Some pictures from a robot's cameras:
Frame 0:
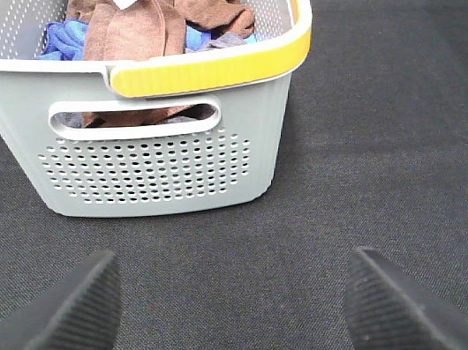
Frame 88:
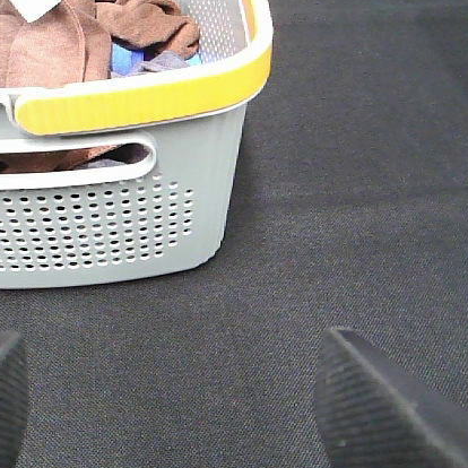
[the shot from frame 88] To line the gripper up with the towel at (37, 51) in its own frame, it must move 4.2 centimeters up.
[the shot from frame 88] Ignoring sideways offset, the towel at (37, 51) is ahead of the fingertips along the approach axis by 37.3 centimeters.
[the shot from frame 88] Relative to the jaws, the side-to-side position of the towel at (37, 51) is 10.2 centimeters to the left.
